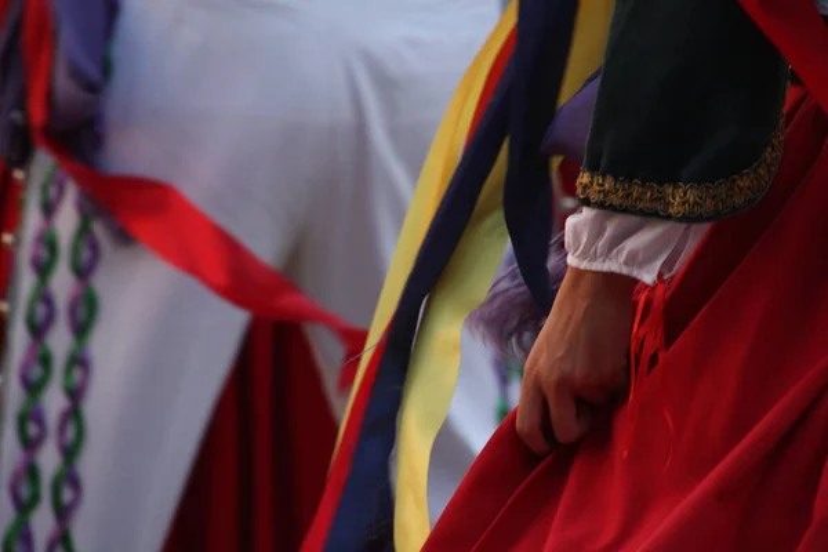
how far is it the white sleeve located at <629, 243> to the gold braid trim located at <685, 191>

Roughly 0.05 meters.

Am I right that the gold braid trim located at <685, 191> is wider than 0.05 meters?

Nope.

